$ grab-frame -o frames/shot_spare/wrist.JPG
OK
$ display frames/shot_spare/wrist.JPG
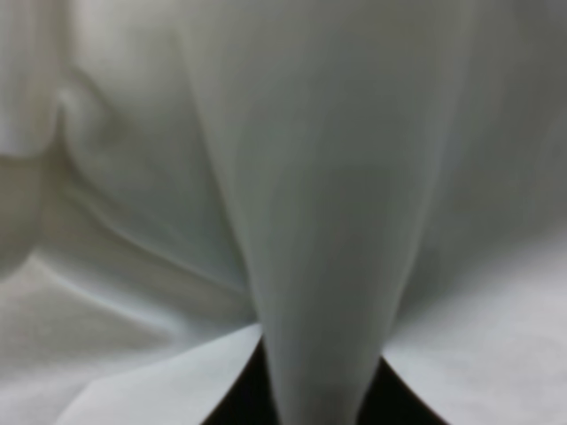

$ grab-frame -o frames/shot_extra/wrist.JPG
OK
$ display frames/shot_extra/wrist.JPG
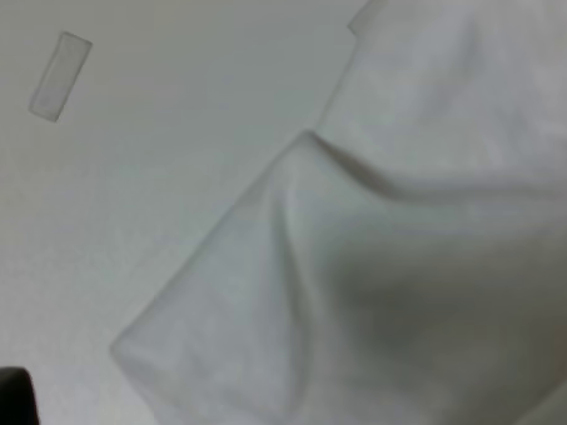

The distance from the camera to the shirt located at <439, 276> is 223 millimetres.
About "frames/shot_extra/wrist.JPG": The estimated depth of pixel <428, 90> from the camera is 220 millimetres.
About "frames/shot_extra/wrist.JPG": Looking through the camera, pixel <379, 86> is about 222 millimetres away.
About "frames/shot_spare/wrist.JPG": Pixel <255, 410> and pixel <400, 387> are 24 millimetres apart.
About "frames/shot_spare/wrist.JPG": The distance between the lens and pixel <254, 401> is 85 millimetres.
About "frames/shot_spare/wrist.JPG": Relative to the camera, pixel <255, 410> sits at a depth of 82 millimetres.
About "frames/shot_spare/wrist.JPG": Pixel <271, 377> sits 92 millimetres from the camera.
